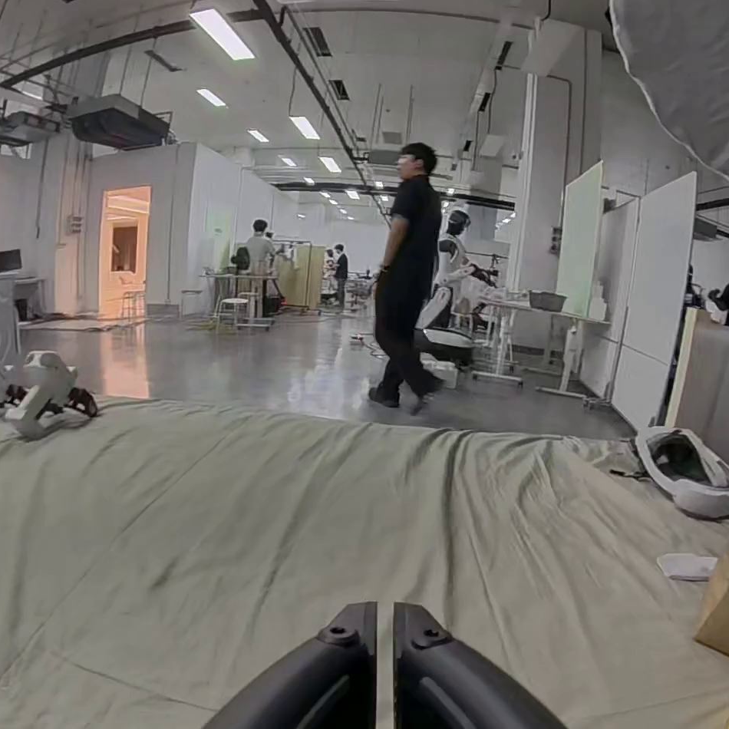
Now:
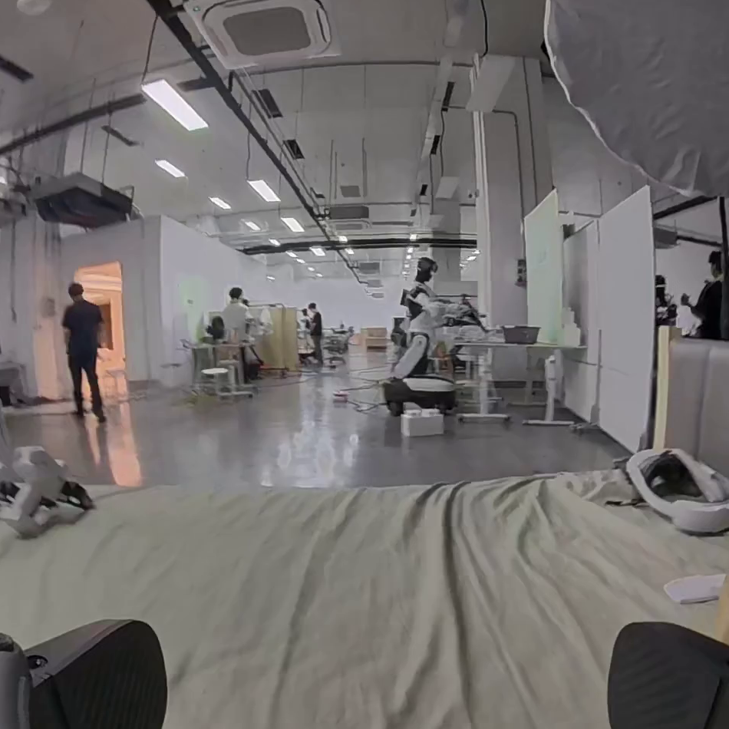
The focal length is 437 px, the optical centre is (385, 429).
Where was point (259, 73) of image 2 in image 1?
[312, 10]
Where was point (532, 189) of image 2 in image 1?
[577, 159]
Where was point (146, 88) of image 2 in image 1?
[195, 15]
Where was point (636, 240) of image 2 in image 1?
[675, 225]
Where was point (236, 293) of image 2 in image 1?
[261, 226]
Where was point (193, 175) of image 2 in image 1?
[234, 105]
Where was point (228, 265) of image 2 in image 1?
[259, 199]
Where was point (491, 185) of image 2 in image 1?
[536, 149]
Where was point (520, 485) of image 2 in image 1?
[526, 441]
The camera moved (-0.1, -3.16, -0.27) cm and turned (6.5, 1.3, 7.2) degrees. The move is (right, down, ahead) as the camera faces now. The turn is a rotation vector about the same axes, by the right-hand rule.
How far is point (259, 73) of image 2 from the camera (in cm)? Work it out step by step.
Match in image 1: (312, 10)
Lens distortion: too large to triangulate
Depth ≈ 484.3 cm
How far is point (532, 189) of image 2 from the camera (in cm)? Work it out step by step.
Match in image 1: (577, 159)
Lens distortion: too large to triangulate
Depth ≈ 529.9 cm
